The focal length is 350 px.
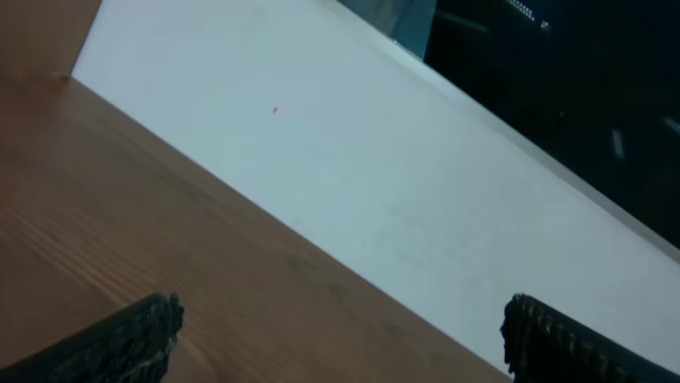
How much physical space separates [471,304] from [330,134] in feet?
1.331

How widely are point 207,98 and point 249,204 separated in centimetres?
20.2

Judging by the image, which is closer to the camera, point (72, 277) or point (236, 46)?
point (72, 277)

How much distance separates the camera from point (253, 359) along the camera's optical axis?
0.353 meters

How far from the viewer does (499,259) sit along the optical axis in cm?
61.4

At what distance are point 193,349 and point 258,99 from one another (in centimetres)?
41.7

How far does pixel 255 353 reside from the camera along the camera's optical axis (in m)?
0.361

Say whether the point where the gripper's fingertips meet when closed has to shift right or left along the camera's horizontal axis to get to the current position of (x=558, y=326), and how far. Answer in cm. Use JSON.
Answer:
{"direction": "right", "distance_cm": 4.8}

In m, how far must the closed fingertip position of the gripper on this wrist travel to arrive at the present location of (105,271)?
0.335

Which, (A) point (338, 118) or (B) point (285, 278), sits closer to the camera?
(B) point (285, 278)

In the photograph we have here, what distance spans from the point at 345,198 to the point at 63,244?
403 millimetres

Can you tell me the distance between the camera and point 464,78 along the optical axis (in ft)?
2.207

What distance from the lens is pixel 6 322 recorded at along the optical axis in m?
0.251

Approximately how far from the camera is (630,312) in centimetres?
63.3

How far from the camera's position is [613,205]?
1.956ft

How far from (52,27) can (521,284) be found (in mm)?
894

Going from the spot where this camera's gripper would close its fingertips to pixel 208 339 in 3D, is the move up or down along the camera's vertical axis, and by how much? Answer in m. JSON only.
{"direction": "down", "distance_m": 0.113}

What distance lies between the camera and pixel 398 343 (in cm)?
54.1

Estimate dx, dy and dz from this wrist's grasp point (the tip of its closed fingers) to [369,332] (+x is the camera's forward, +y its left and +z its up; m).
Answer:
(0.423, -0.040, -0.177)

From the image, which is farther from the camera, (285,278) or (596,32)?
(596,32)

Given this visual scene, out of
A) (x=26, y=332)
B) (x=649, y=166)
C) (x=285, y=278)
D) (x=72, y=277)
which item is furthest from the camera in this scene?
(x=649, y=166)

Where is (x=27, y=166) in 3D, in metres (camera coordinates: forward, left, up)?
(0.386, 0.357, 0.029)

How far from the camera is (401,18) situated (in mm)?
618

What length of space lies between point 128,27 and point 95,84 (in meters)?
0.125

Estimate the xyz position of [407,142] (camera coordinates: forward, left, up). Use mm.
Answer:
(589, -109, 85)

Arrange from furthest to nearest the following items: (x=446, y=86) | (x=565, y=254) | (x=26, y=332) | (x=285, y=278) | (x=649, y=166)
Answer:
(x=649, y=166), (x=565, y=254), (x=446, y=86), (x=285, y=278), (x=26, y=332)

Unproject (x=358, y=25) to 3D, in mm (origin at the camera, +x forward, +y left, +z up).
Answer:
(559, -25, 271)
